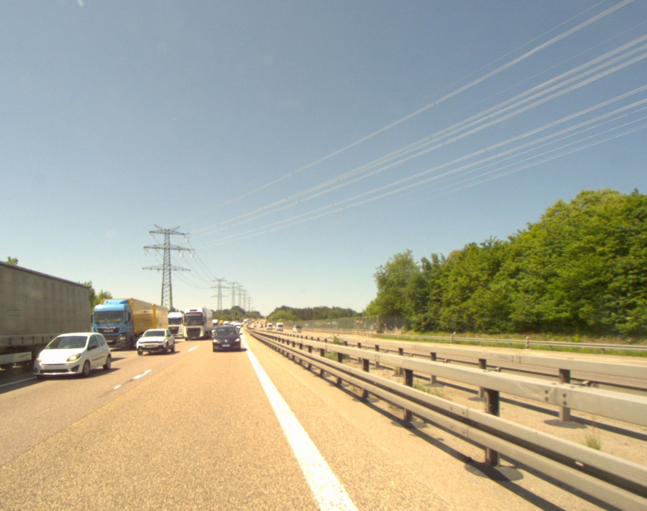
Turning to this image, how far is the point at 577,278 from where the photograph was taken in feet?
132

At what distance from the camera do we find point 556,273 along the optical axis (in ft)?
145

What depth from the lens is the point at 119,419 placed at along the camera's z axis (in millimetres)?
6363

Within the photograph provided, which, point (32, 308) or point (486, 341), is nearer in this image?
point (32, 308)

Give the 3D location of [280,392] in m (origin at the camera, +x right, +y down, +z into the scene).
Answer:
(-1.09, 3.34, 9.45)

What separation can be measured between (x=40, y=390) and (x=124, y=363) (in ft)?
26.0

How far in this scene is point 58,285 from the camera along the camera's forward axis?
15.6 metres

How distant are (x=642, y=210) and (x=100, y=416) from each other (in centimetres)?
4240

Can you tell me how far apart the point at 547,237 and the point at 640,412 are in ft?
148

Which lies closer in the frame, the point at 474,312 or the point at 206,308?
the point at 206,308

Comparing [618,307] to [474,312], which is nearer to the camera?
[618,307]

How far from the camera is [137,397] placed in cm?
847

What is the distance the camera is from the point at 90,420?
20.6 ft

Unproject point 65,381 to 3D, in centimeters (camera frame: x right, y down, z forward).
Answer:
(-849, 401, 1131)

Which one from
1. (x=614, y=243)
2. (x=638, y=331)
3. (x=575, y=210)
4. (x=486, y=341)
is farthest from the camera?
(x=575, y=210)

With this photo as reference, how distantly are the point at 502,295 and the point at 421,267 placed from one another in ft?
79.9

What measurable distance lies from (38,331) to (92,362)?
12.3ft

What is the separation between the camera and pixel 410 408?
5.26 m

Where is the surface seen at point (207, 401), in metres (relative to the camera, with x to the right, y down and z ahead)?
(-2.62, 3.24, 8.31)

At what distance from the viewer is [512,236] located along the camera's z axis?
55.1 m

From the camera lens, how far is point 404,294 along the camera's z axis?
69256 millimetres

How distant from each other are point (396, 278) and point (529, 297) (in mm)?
27093

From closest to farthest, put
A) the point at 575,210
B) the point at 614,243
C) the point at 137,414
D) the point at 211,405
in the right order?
1. the point at 137,414
2. the point at 211,405
3. the point at 614,243
4. the point at 575,210
